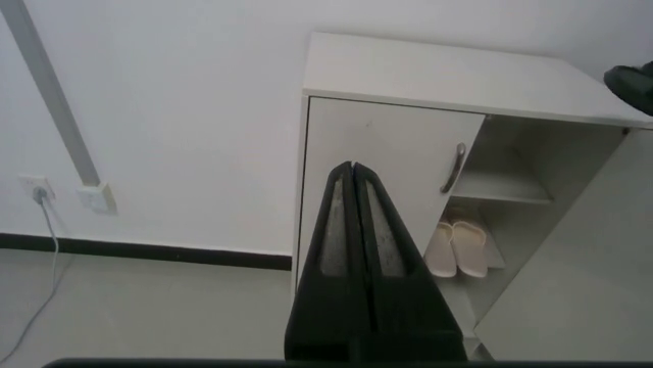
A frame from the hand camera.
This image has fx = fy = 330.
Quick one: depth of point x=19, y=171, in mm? Its depth is about 802 mm.
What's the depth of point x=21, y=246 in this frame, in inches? Close to 38.4 in.
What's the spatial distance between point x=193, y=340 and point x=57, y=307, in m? I get 0.376 m.
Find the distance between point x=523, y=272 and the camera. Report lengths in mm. Somewhere near 629 mm.
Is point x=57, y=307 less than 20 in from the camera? no
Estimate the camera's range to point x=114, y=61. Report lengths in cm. The depth is 62.4 cm.
